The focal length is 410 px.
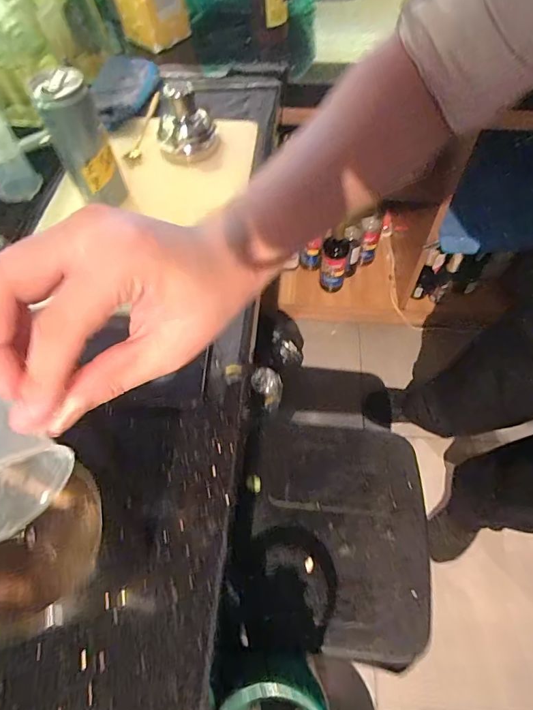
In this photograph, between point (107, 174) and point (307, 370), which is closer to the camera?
point (107, 174)

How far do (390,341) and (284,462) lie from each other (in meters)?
0.802

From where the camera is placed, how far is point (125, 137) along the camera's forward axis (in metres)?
0.586

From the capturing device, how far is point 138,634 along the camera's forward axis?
0.322 m

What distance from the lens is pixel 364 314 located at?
1.377 m

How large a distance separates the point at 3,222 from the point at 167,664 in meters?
0.521

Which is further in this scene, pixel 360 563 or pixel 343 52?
pixel 343 52

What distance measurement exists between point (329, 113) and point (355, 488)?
0.597 metres

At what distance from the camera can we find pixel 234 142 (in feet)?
1.981

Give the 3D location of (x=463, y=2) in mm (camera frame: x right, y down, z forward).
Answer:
(125, -223, 239)

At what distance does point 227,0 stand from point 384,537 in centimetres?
96.3

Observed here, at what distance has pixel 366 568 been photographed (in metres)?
0.661

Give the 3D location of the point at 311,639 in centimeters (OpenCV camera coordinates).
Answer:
(6.6, 39.6, 62.0)

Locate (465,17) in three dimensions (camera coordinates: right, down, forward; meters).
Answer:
(0.126, -0.215, 0.241)

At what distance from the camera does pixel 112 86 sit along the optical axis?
0.634 m

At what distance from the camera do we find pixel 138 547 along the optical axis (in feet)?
1.122

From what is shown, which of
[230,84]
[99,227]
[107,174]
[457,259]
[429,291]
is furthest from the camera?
[429,291]

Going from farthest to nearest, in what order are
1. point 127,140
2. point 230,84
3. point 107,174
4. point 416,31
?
point 230,84
point 127,140
point 107,174
point 416,31

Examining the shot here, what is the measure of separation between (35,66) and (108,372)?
677mm

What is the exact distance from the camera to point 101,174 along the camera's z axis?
467 millimetres

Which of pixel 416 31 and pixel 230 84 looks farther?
pixel 230 84

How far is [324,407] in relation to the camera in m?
1.218

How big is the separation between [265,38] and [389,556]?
37.15 inches
